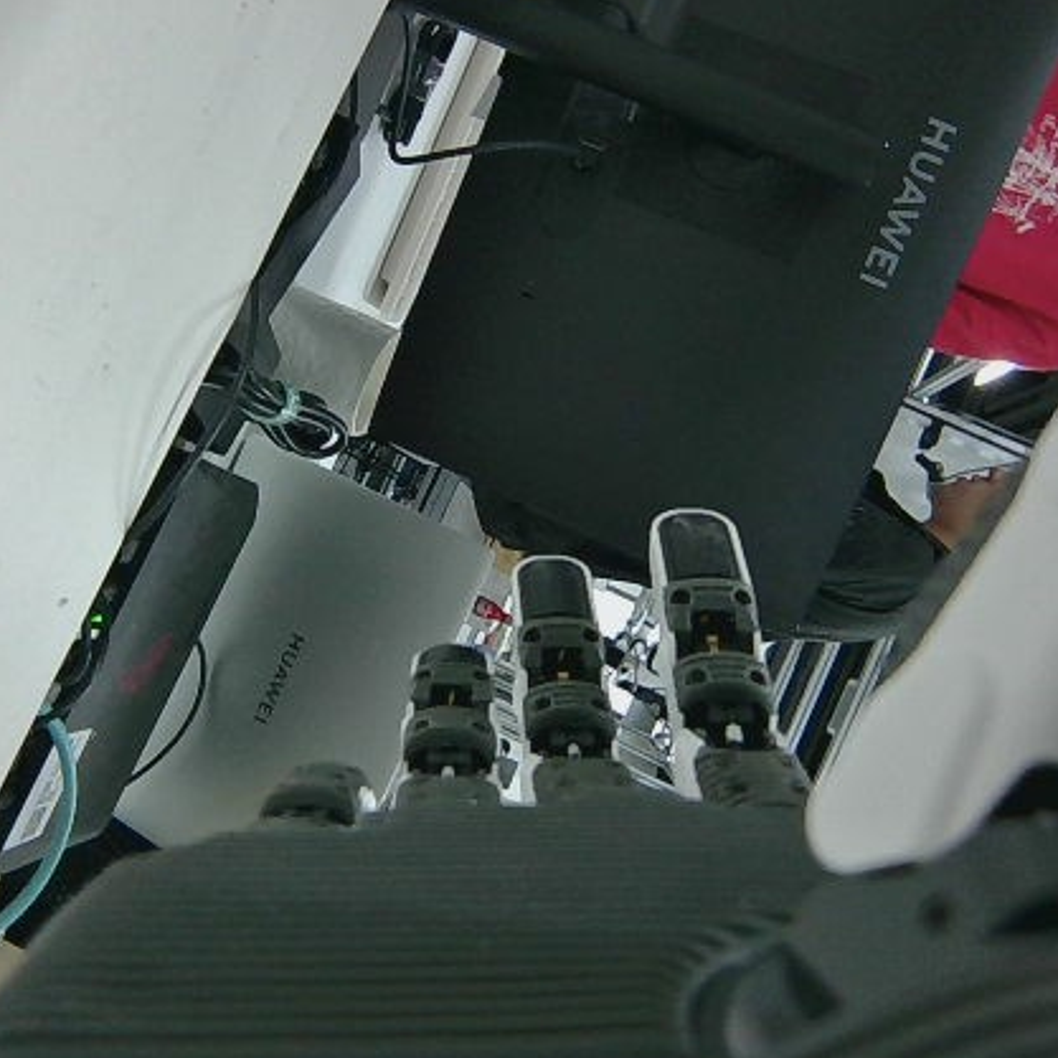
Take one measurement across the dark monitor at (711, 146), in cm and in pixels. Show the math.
True size ~ 31.3 cm
Edge pixels: (511, 57), (965, 260)
Size in pixels = sqrt((965 - 511)**2 + (260 - 57)**2) = 497 px
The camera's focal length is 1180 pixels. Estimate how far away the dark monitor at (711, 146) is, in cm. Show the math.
Depth = focal length * true size / size in pixels = 1180 * 31.3 / 497 = 74.3 cm
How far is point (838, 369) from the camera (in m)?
0.728
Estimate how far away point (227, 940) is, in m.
0.093
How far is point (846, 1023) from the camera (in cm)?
7.8
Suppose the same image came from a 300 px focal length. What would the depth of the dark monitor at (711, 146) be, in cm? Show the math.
Depth = focal length * true size / size in pixels = 300 * 31.3 / 497 = 18.9 cm
